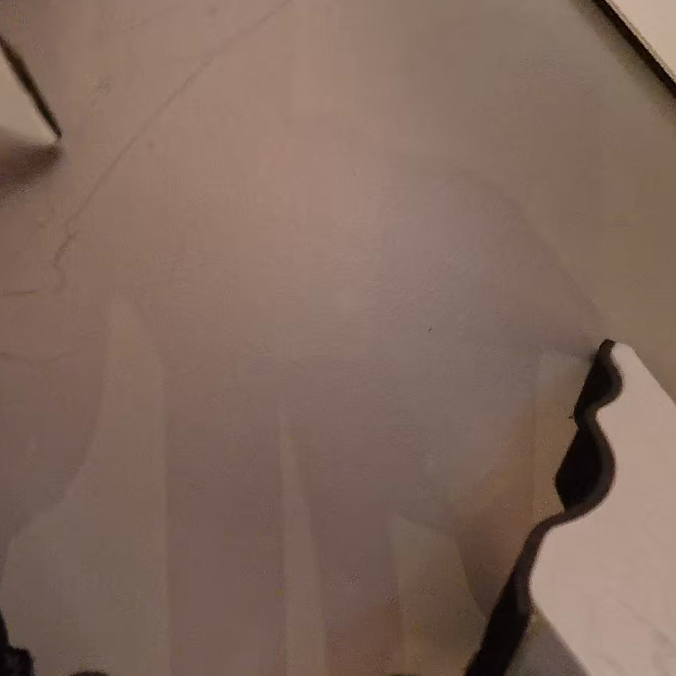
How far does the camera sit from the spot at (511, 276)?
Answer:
15 cm
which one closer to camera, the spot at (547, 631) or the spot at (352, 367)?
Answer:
the spot at (547, 631)
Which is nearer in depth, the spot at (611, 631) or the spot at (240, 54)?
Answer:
the spot at (611, 631)
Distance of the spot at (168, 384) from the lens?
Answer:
13 cm
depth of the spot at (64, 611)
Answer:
12 cm
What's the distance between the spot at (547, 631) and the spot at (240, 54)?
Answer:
14 cm
